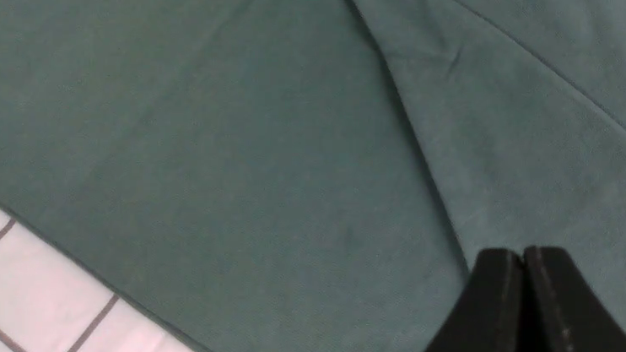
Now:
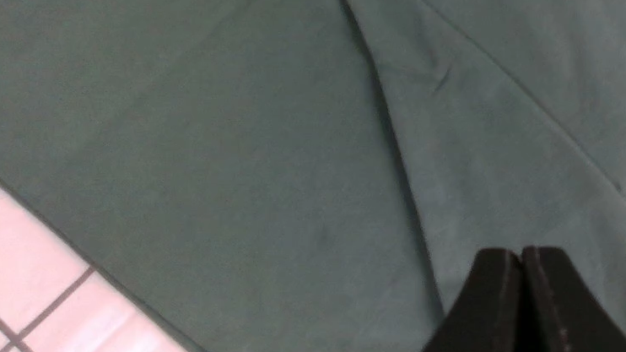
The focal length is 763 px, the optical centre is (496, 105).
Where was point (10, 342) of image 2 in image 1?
out of view
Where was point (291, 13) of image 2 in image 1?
[292, 11]
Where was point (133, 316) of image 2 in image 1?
[164, 341]
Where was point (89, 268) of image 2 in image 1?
[114, 295]
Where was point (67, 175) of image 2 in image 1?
[81, 202]
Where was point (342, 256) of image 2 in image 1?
[370, 256]
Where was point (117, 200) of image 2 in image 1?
[134, 223]
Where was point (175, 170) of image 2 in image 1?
[190, 185]
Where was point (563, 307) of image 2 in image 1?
on the gripper
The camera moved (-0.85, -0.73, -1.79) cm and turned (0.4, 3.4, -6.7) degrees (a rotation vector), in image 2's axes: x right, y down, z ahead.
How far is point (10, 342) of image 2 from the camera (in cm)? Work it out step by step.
In image 1: out of view, so can't triangulate
Depth by eye ~ 24.6 cm
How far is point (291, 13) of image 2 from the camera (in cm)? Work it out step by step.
In image 1: (292, 11)
Lens distortion: small
With the camera's turn undone = (292, 11) rotated by (-0.4, -3.4, 6.7) degrees = (255, -11)
Shift in x = 255 - 291 = -36 px
Pixels from centre = 255 - 496 = -241 px
Depth = (focal length * move right - pixels from centre * move ahead) / shift = (763 * (-0.85) - (-241) * (-1.79)) / (-36) = (-648.55 - 431.39) / (-36) = -1079.94 / (-36) = 30.0 cm
